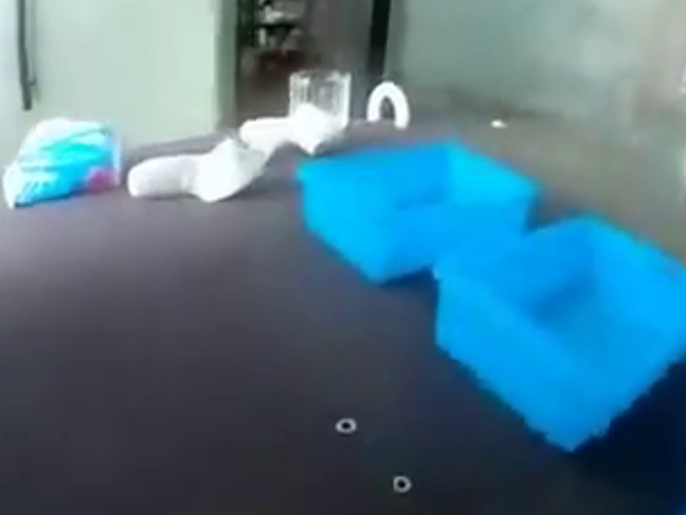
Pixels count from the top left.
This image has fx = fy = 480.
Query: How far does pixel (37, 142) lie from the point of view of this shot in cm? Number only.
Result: 44.3
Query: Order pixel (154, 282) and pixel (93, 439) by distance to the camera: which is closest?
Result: pixel (93, 439)
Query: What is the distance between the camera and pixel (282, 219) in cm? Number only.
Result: 40.8
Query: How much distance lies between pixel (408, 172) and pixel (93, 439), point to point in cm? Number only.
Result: 33.3
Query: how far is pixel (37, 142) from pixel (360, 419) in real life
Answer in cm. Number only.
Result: 46.7
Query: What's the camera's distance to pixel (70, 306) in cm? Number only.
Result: 28.9
